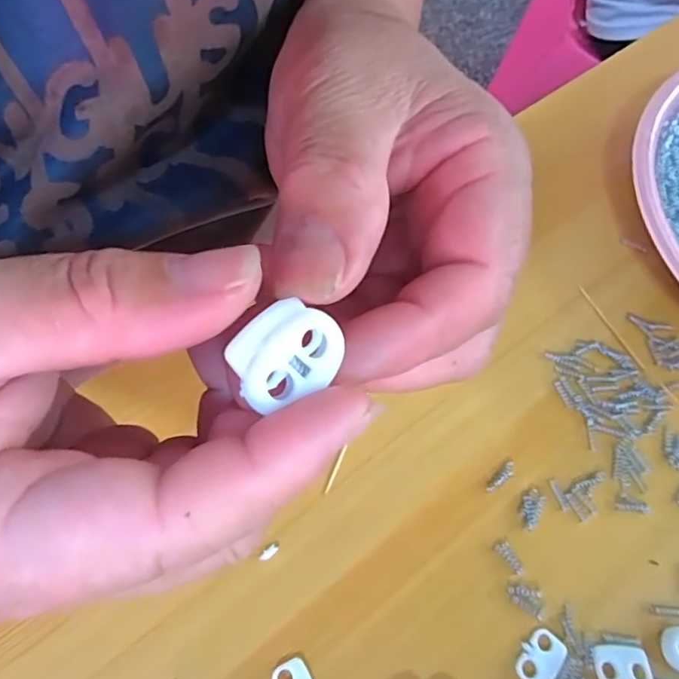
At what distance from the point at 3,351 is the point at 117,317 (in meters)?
0.020

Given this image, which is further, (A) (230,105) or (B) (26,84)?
(A) (230,105)

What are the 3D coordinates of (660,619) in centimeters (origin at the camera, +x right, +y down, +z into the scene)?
(11.1, 9.8, 20.1)

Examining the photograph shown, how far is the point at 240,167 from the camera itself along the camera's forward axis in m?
0.185

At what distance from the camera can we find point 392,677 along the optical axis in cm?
18.3

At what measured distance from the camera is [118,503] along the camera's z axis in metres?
0.081

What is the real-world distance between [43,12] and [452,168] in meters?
0.118

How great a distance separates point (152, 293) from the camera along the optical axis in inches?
3.61

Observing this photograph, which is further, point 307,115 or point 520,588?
point 520,588

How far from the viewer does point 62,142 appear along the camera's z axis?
0.148m

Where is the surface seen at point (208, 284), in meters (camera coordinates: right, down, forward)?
(-0.023, -0.010, 0.094)

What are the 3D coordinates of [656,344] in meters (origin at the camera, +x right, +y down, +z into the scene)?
(0.134, 0.002, 0.244)

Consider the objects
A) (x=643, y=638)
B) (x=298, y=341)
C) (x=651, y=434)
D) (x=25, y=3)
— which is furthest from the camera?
(x=651, y=434)

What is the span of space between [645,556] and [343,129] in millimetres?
191

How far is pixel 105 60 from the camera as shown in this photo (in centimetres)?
14.4

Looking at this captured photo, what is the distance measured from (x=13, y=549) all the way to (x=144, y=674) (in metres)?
0.125

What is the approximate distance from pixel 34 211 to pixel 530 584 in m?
0.205

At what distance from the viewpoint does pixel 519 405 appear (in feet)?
0.746

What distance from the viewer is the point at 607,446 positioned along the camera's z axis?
22.4cm

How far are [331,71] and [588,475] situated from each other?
176mm

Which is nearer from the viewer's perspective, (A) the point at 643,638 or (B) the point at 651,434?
(A) the point at 643,638

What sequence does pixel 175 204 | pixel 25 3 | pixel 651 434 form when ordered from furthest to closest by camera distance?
pixel 651 434, pixel 175 204, pixel 25 3

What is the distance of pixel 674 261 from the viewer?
0.220m
